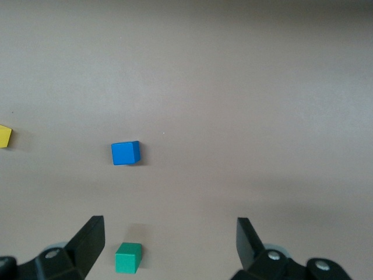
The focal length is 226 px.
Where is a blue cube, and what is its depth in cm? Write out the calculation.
Position in the image: (126, 153)
Edge pixels: (111, 155), (140, 152)
Size in the image = √((140 - 111)² + (155 - 152)²) = 29 px
Actual size ≈ 6.6 cm
Depth = focal length · actual size / size in the image = 226 · 6.6 / 29 = 51.4 cm
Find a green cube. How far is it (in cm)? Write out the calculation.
Position in the image: (129, 258)
Edge pixels: (115, 258), (141, 258)
Size in the image = 141 - 115 = 26 px
Actual size ≈ 6.4 cm
Depth = focal length · actual size / size in the image = 226 · 6.4 / 26 = 55.6 cm
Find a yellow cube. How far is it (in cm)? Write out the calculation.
Position in the image: (5, 136)
Edge pixels: (6, 126), (6, 148)
Size in the image = 148 - 126 = 22 px
Actual size ≈ 5.3 cm
Depth = focal length · actual size / size in the image = 226 · 5.3 / 22 = 54.4 cm
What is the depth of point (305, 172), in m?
0.532
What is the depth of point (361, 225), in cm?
53.3
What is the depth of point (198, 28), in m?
0.522
